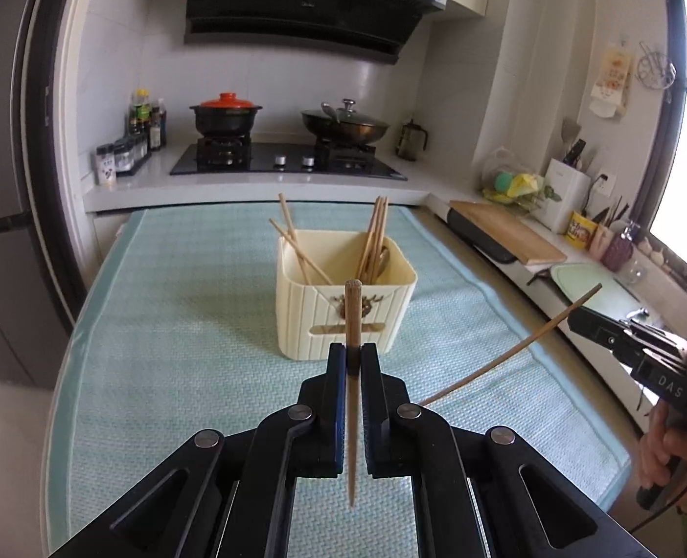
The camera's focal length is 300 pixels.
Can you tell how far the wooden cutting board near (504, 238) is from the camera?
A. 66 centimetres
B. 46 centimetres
A. 66 centimetres
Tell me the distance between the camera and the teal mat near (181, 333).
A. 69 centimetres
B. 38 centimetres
B. 38 centimetres
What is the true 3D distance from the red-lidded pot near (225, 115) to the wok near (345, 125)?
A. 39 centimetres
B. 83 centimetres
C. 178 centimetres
A. 39 centimetres
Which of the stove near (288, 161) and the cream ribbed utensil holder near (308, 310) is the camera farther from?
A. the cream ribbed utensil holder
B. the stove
B. the stove
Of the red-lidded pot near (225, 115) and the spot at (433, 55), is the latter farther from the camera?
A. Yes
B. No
A. Yes
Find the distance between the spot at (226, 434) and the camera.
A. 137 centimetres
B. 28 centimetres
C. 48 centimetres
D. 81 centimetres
B. 28 centimetres
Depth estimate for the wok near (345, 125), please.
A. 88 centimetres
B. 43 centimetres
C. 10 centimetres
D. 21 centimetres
A. 88 centimetres
